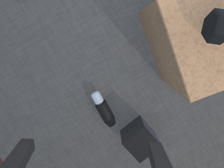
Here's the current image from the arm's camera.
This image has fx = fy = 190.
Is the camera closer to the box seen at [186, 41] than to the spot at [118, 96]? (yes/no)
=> yes
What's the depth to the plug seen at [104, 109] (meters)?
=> The camera is 0.21 m from the plug seen at [104, 109].
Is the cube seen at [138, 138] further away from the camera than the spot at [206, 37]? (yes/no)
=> yes
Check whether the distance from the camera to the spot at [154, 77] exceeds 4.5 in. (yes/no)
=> yes
